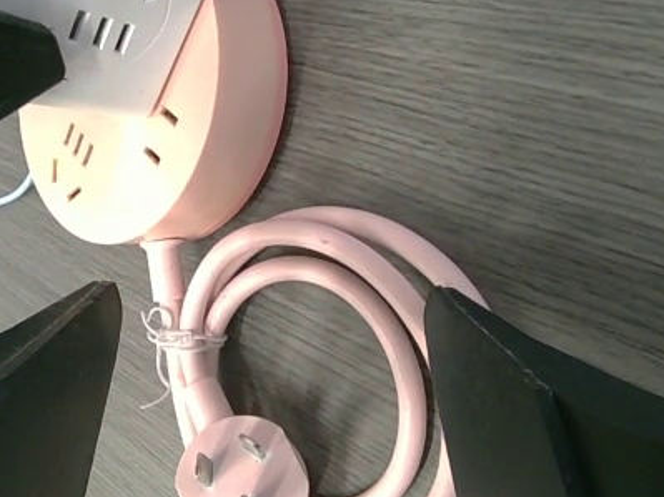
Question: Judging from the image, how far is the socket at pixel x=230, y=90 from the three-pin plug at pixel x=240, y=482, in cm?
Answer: ~10.8 centimetres

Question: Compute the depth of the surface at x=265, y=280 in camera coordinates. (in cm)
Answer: ~18.8 centimetres

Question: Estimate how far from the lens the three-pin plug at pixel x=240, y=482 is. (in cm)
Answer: ~18.3 centimetres

